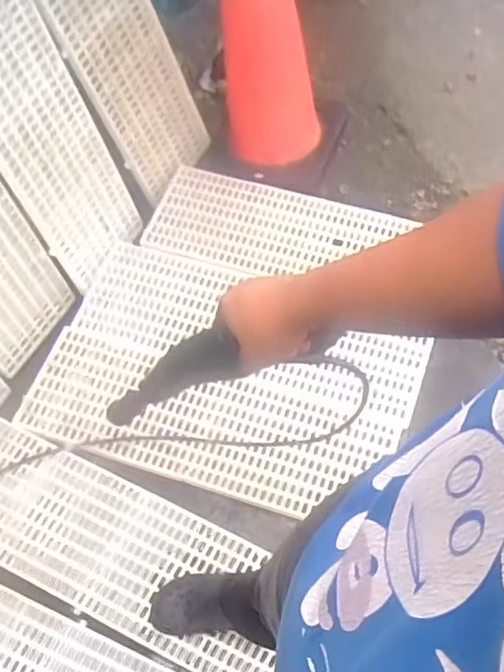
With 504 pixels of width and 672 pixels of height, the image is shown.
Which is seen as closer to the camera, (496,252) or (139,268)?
(496,252)

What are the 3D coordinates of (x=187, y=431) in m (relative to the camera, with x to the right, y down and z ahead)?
(-0.157, 0.238, 1.557)

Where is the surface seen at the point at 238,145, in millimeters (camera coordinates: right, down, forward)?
(-38, -559, 2168)

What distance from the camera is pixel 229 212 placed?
199.0 cm

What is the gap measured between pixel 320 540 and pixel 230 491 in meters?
1.130

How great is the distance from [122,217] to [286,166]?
56.1 cm

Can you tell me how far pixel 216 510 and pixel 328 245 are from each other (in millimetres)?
865

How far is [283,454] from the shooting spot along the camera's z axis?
4.942 ft

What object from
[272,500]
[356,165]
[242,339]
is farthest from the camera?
[356,165]

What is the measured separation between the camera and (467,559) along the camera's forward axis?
21.0cm

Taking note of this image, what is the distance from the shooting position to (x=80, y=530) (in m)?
1.421

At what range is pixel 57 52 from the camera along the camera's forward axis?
1719 mm

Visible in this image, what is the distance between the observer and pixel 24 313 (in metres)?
1.763

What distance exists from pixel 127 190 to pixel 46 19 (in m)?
0.420

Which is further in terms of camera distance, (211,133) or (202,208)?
(211,133)

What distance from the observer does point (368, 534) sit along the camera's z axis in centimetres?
28.8

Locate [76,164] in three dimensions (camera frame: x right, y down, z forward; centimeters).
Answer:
(-44.6, -41.3, 180.2)

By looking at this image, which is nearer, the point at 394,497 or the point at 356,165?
the point at 394,497

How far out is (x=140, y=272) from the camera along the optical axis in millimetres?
1870

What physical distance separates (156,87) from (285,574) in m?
1.688

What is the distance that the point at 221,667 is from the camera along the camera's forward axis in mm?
1232

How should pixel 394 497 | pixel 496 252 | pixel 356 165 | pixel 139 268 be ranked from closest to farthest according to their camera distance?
pixel 394 497
pixel 496 252
pixel 139 268
pixel 356 165

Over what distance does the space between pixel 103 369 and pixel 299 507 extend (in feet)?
2.056
